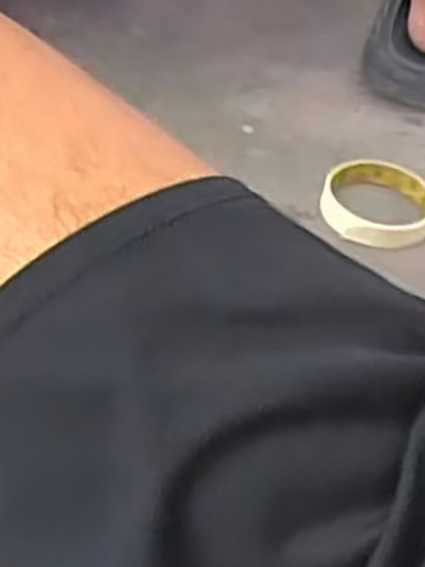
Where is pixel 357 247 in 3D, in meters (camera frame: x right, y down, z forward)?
(0.105, -0.026, 0.722)

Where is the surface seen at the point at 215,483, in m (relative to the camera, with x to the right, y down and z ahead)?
(0.001, 0.058, 0.283)

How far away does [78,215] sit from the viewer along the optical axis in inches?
11.19

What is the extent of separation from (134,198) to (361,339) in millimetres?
85

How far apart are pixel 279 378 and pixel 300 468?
0.027 metres

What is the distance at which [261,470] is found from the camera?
0.931 feet

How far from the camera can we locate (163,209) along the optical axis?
29.5 centimetres

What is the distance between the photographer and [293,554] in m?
0.284

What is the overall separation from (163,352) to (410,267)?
18.69 inches

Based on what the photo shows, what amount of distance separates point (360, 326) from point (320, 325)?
0.017 metres

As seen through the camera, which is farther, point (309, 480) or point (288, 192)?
point (288, 192)

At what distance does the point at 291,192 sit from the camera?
2.489 ft

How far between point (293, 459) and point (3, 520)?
0.319 feet

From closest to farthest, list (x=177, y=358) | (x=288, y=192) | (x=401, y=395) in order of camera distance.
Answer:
(x=177, y=358) → (x=401, y=395) → (x=288, y=192)

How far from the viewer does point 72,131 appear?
0.967 feet

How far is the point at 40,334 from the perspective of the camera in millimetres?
277

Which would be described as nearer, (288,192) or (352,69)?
(288,192)

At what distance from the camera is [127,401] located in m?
0.275

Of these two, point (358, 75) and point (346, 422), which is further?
point (358, 75)

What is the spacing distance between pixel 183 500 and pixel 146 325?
0.054 m

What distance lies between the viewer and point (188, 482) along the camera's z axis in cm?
28.3

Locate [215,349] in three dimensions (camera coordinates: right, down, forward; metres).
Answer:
(0.001, 0.019, 0.281)

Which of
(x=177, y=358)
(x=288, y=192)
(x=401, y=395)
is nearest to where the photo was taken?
(x=177, y=358)
